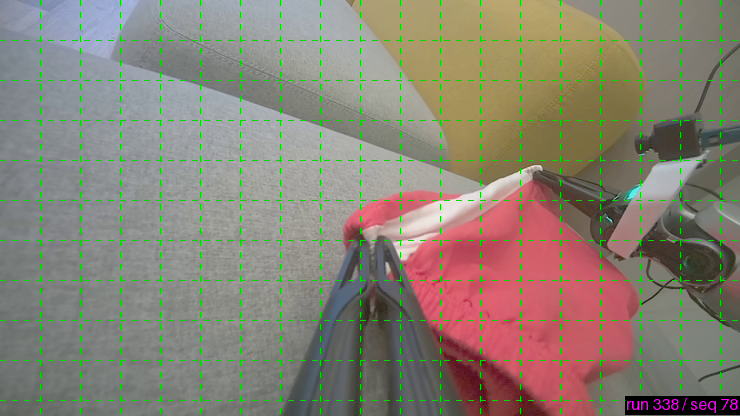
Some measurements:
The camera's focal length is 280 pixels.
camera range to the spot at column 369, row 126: 46 cm.
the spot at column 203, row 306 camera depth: 10 cm.
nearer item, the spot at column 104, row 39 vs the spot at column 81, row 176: The spot at column 81, row 176.
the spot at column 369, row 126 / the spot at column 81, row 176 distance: 40 cm.
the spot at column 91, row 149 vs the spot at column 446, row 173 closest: The spot at column 91, row 149.
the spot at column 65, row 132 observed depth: 11 cm.
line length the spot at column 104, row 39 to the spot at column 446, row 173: 104 cm.
